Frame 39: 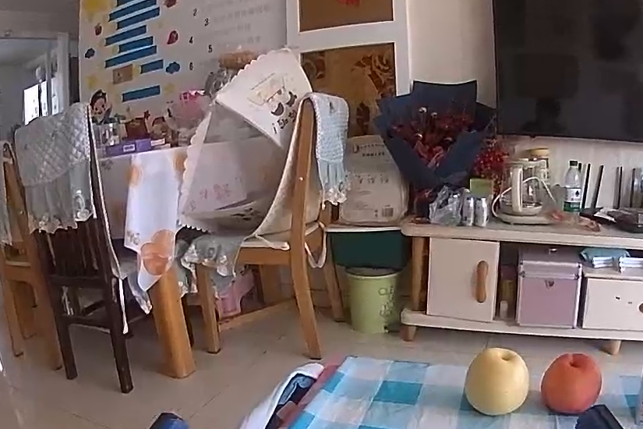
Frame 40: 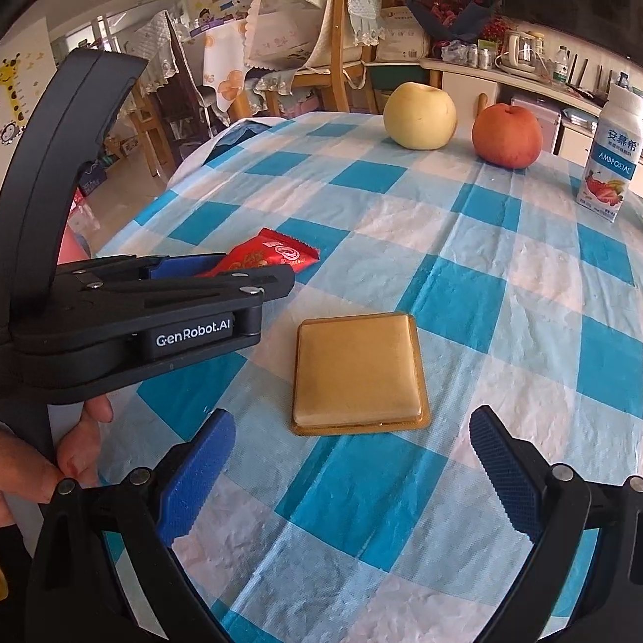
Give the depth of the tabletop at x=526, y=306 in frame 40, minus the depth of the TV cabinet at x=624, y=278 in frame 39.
-1.36 m

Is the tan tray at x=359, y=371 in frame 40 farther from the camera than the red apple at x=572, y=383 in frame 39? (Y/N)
N

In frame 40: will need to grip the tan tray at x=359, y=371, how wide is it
0.06 m

